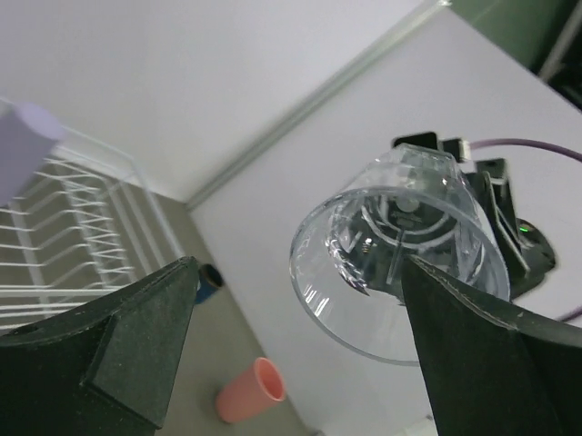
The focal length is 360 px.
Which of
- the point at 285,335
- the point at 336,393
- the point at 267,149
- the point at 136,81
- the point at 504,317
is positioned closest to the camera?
the point at 504,317

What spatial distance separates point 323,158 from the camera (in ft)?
3.24

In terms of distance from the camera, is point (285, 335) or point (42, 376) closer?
point (42, 376)

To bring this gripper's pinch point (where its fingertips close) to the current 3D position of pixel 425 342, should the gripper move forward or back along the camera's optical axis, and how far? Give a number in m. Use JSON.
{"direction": "back", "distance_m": 0.030}

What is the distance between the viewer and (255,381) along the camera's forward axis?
580mm

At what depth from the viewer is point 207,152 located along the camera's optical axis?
38.30 inches

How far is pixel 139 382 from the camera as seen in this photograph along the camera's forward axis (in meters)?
0.10

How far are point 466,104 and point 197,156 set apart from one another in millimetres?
708

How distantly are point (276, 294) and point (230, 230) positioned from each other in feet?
0.78

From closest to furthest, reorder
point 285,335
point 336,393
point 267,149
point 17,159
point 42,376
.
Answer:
point 42,376
point 17,159
point 336,393
point 285,335
point 267,149

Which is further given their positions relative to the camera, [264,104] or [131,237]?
[264,104]

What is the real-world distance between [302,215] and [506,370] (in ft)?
2.97

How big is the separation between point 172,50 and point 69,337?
2.393 ft

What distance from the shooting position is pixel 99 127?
0.73m

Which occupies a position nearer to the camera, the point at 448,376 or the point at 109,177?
the point at 448,376

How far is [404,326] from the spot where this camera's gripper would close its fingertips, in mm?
66

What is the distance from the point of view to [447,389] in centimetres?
10.1

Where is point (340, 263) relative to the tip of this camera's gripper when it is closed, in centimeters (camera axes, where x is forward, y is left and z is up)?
(4.2, -2.3, -0.5)

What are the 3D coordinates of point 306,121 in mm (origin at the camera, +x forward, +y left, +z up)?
(1027, -32, 282)

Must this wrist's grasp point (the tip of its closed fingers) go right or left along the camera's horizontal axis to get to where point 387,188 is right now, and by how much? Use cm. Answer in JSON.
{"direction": "right", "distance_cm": 3.7}

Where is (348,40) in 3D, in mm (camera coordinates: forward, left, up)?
(923, -139, 466)

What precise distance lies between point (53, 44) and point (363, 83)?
2.376ft

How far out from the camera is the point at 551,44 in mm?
2501

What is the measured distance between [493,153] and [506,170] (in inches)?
26.20

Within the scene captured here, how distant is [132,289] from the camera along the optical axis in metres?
0.10

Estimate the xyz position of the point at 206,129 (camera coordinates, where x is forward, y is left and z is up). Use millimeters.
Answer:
(903, 226, 227)

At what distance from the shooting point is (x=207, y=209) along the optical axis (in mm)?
1083
